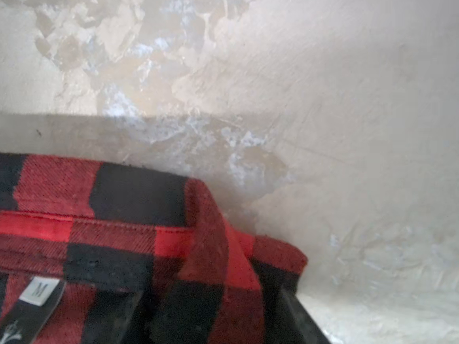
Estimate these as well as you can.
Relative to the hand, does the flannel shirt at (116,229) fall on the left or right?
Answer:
left
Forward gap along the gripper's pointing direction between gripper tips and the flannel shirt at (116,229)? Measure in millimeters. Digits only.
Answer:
20
